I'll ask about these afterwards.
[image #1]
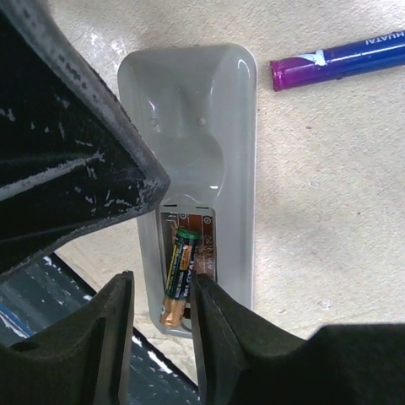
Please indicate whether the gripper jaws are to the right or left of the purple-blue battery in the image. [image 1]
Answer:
left
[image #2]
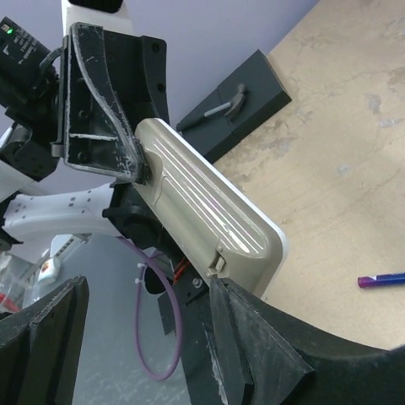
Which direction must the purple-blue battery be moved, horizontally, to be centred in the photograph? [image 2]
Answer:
left
